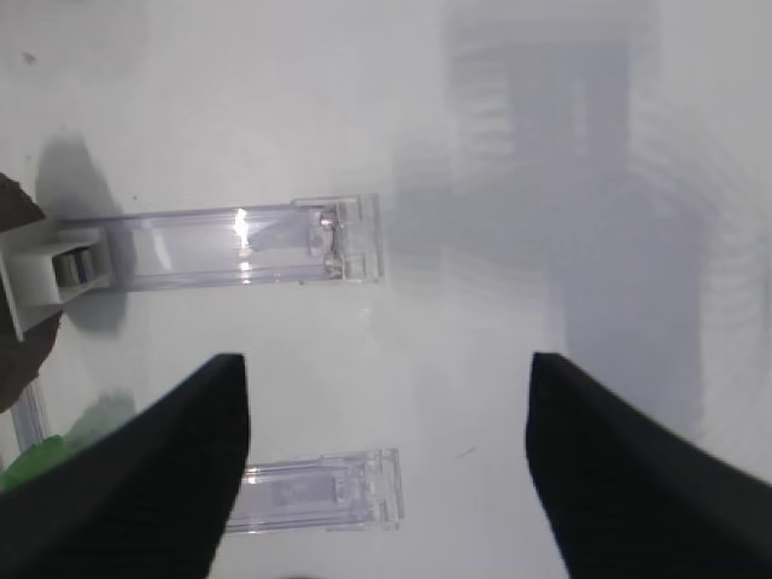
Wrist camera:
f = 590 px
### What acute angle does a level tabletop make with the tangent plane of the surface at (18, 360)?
89 degrees

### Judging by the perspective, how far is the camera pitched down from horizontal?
75 degrees

